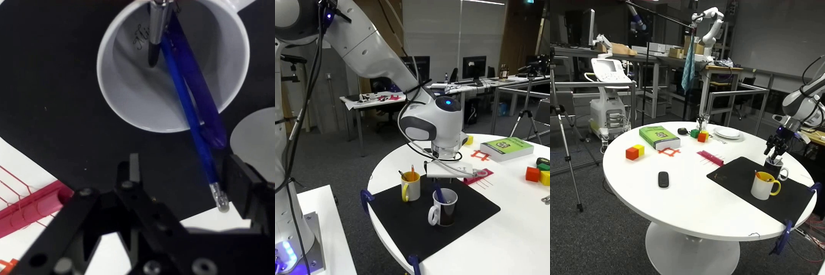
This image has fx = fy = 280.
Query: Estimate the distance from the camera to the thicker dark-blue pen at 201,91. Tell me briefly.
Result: 16.6 cm.
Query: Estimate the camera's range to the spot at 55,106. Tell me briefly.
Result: Close to 29.9 cm.
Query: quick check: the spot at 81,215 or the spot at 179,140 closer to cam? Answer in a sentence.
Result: The nearer one is the spot at 81,215.
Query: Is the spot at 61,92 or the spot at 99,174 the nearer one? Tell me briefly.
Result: Should be the spot at 61,92.
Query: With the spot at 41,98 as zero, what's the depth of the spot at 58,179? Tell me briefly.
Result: 8.2 cm.
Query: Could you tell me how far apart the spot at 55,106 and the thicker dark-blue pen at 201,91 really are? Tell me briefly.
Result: Best guess: 18.4 cm.
